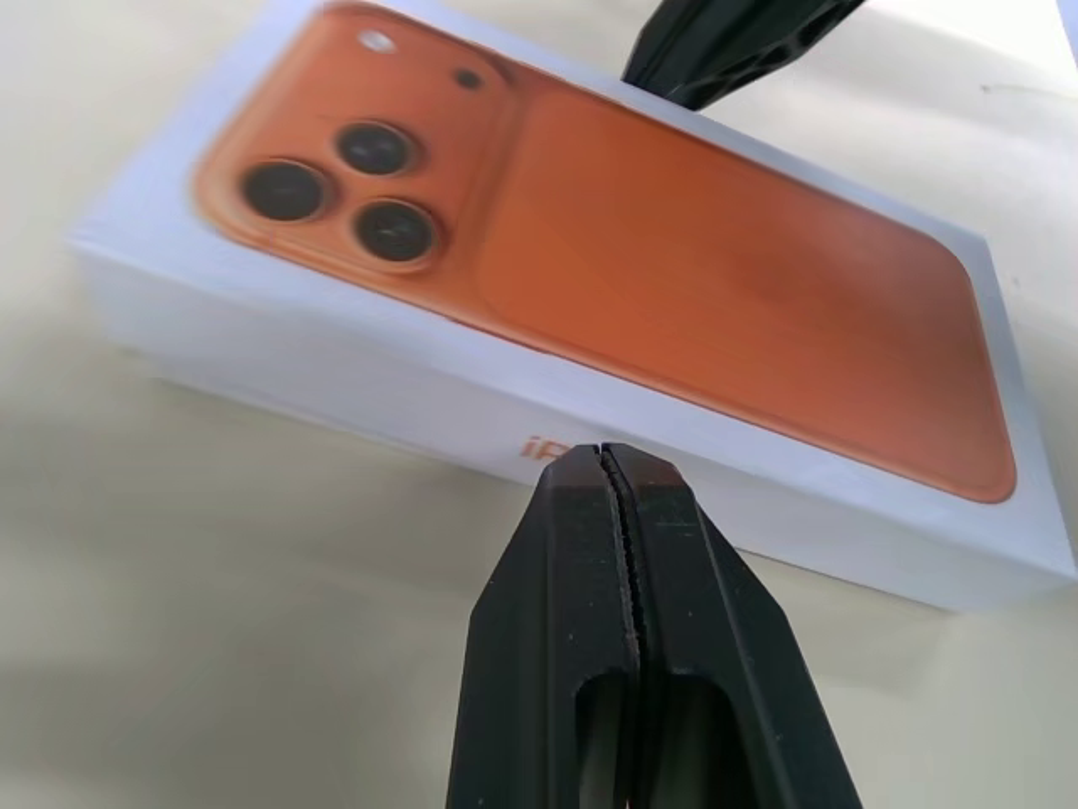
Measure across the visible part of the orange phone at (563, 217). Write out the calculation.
Real size ≈ 15.0 cm
Edge pixels: (248, 102), (992, 374)
Size in the image = √((992 − 248)² + (374 − 102)²) = 792 px
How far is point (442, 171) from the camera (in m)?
0.12
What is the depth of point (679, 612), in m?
0.06
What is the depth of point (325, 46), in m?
0.12
